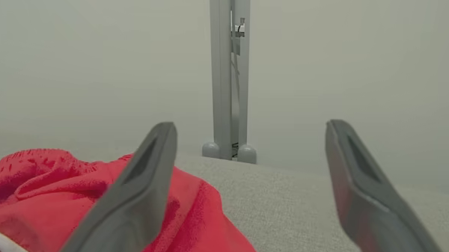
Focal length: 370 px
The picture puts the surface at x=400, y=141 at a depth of 63 cm.
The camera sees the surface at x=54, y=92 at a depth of 85 cm.
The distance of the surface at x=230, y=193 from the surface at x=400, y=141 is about 39 cm.
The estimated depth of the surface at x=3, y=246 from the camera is 20 cm.
